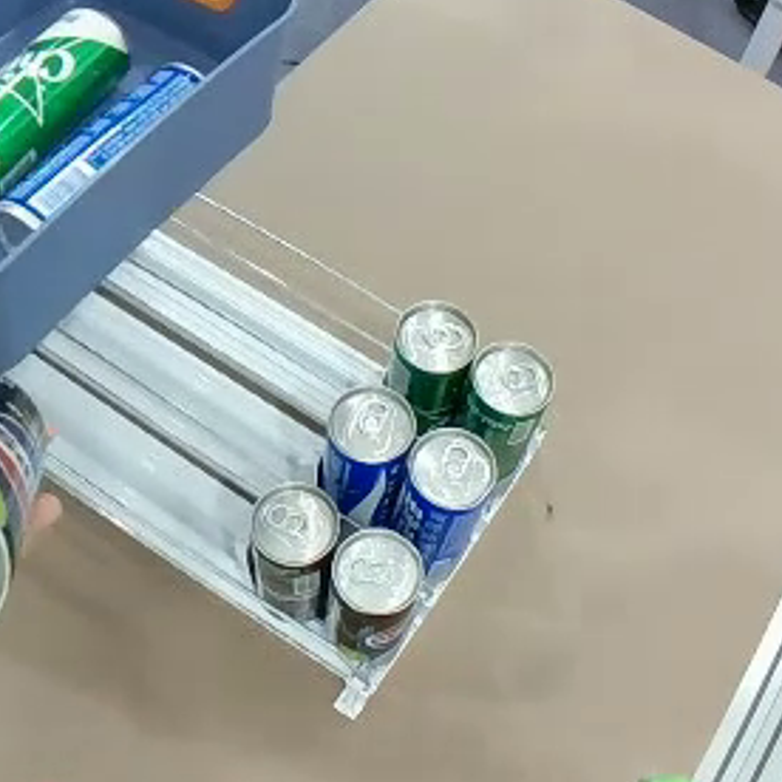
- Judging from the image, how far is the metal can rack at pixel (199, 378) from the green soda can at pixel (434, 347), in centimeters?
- Close to 21.3 centimetres.
